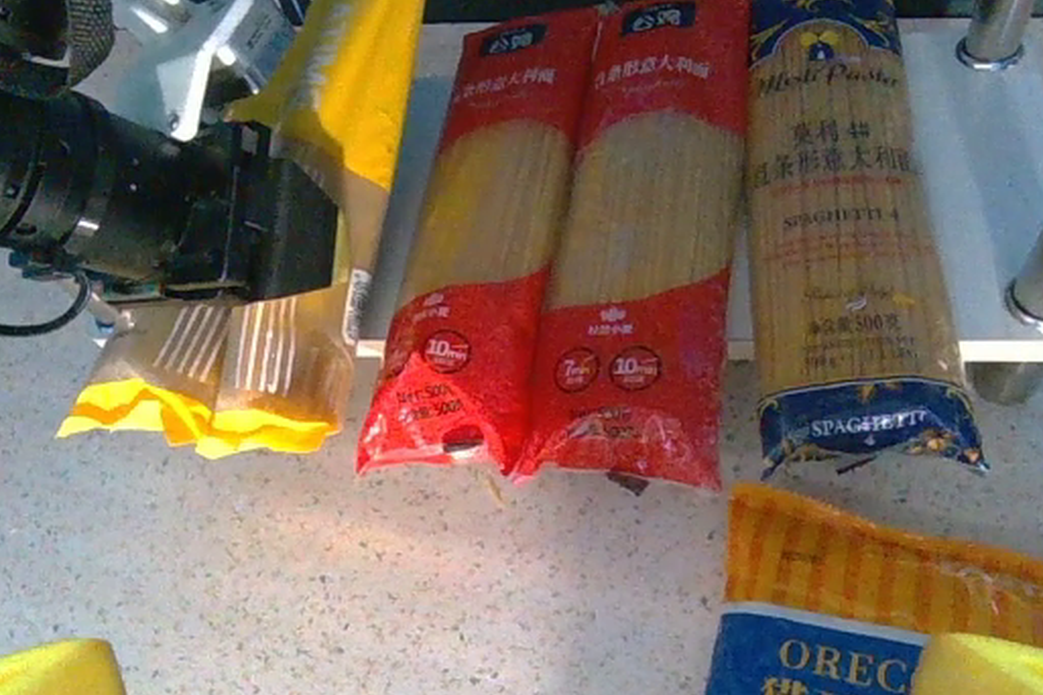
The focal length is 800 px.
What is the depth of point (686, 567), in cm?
36.9
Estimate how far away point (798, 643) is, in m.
0.30
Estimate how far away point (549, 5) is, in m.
0.60
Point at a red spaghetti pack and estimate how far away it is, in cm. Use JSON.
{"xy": [629, 362], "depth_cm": 32.0}
